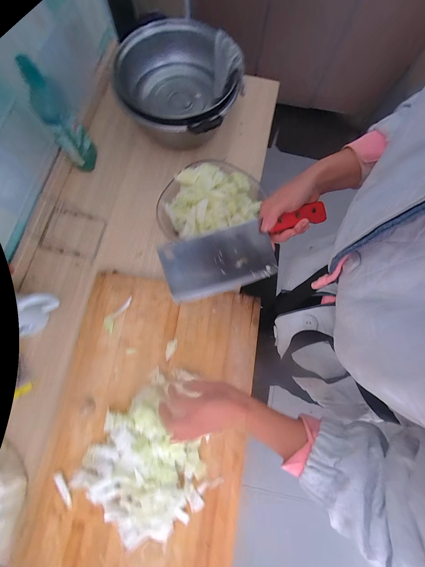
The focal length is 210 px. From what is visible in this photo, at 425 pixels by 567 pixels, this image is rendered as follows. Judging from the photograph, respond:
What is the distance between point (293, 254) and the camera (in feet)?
1.389

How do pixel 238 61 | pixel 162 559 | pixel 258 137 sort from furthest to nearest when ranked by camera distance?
pixel 258 137 → pixel 238 61 → pixel 162 559

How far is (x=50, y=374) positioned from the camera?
44.0cm

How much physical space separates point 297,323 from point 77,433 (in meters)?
0.450

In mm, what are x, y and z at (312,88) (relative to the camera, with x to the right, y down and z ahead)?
(552, -1074, 1185)

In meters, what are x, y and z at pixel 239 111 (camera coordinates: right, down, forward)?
(0.073, -0.471, 0.587)

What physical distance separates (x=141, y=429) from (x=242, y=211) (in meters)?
0.448

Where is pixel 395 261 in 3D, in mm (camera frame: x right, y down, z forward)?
(139, -16, 163)

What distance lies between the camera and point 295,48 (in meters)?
0.978

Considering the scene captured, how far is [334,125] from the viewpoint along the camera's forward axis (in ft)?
4.545

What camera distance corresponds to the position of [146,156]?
0.564m

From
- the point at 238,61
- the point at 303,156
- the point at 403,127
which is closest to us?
the point at 403,127

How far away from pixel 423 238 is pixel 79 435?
560 mm

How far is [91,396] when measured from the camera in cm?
41.7

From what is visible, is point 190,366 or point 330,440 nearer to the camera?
point 330,440

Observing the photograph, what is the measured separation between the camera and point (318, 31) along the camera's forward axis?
95.4 cm

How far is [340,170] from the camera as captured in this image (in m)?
0.306

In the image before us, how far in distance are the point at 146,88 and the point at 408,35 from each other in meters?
1.584

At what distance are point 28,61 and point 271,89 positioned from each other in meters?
0.567

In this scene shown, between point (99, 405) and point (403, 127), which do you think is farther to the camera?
point (99, 405)

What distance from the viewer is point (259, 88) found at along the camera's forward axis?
0.595 m

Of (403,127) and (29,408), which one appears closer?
(403,127)

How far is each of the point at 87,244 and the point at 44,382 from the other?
0.985 ft
